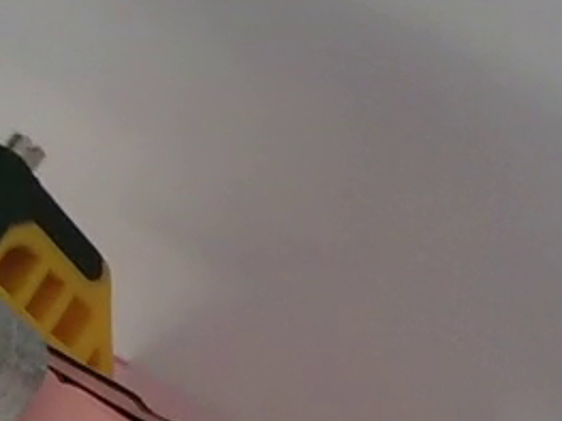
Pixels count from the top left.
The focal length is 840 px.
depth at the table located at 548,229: 287 mm
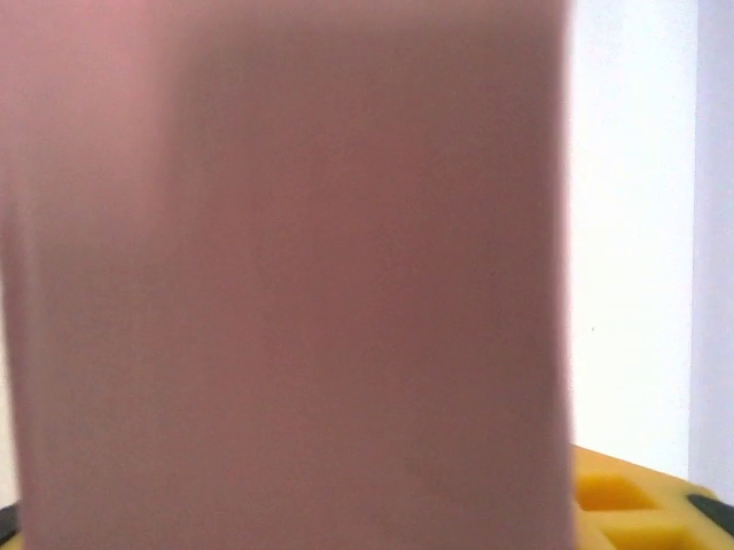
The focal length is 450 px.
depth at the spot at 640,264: 280 mm
